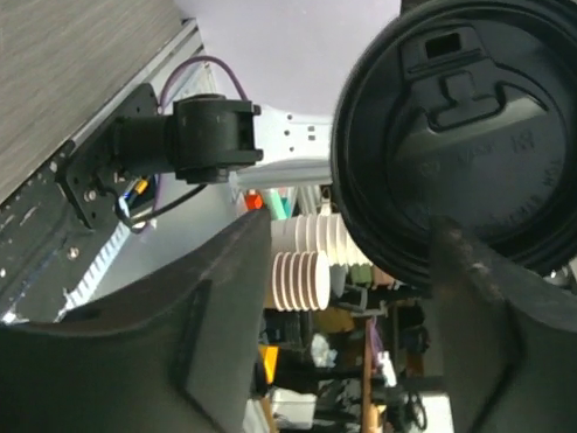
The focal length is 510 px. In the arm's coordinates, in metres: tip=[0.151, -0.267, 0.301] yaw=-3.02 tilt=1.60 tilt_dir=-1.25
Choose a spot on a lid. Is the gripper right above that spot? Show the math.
Lid: pixel (480, 131)
Going straight down, the gripper lands: left of the picture
Error right in the picture ≈ -0.011 m (measured parallel to the ground, though from here the point appears right of the landing spot)
Error up in the picture ≈ 0.019 m
Picture right, in the arm's axes = (cos(yaw), sin(yaw)) = (cos(-3.02), sin(-3.02)) = (-0.993, -0.121)
Picture up, in the arm's axes = (-sin(yaw), cos(yaw)) = (0.121, -0.993)
Move = error right × picture right + error up × picture up = -0.011 × (-0.993, -0.121) + 0.019 × (0.121, -0.993) = (0.013, -0.018) m
New position = tip + move = (0.151, -0.267) + (0.013, -0.018) = (0.164, -0.285) m
Length of the move = √(0.013² + (-0.018)²) = 0.022 m
Lined up (within 0.02 m)? 0.022 ≥ 0.02, so no
